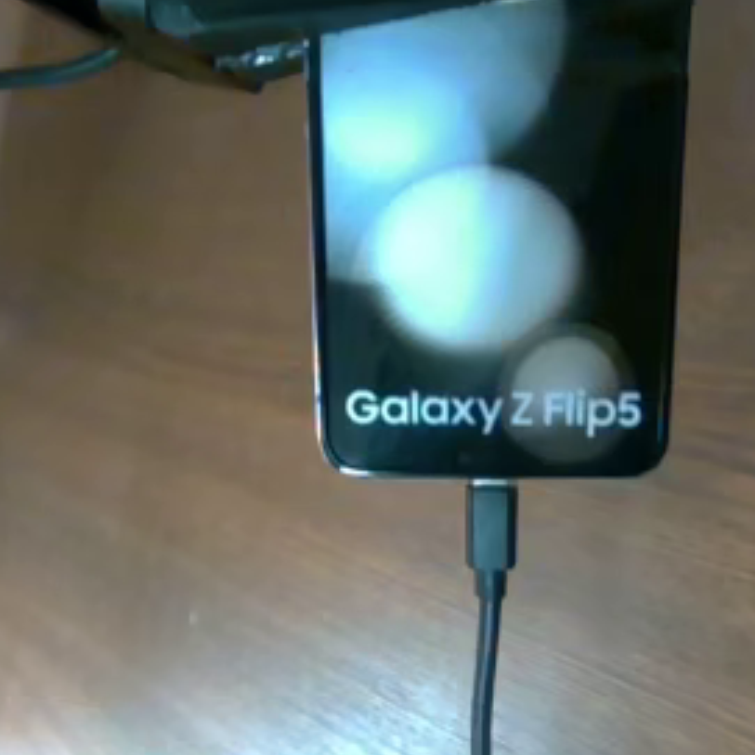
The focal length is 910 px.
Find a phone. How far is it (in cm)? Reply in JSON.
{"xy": [497, 110], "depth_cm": 16.7}
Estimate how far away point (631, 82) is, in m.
0.164
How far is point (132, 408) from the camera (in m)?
0.556
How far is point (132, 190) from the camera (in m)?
0.599
